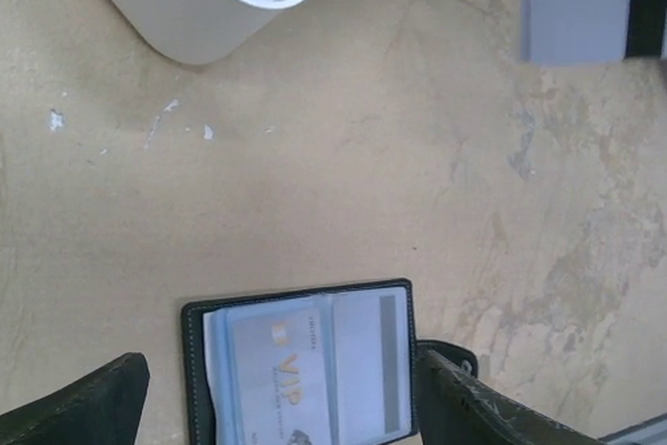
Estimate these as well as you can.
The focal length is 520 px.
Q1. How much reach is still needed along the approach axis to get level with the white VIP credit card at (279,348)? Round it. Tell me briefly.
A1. Looks like 0.07 m.

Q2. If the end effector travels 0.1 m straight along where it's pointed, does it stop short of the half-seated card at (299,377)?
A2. Nope.

